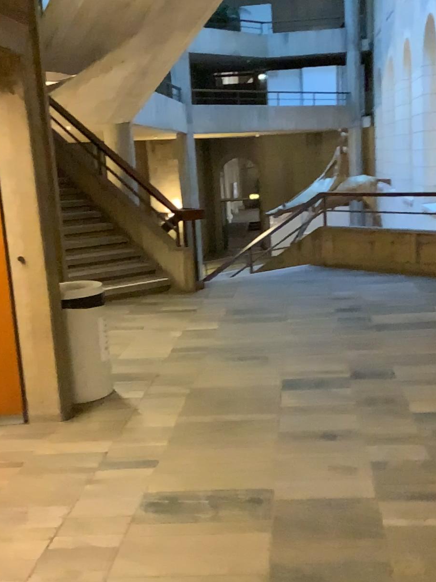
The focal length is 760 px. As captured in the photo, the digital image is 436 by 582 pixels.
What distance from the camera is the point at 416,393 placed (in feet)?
15.0

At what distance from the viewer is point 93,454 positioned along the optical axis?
4.00 metres

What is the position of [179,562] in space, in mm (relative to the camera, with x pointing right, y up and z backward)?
(-145, -1020, -2866)

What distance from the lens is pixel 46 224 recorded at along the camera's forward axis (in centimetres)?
448

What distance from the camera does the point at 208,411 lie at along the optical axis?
4.52 meters

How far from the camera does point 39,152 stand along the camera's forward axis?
4352 millimetres

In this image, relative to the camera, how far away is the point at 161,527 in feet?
10.4

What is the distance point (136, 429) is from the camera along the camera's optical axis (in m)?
4.32

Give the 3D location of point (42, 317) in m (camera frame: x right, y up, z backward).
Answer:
(-1.02, -0.16, -4.50)

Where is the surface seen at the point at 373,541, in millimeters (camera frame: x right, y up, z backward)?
(599, -962, -2911)

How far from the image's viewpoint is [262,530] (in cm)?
306

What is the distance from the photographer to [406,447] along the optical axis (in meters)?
3.79
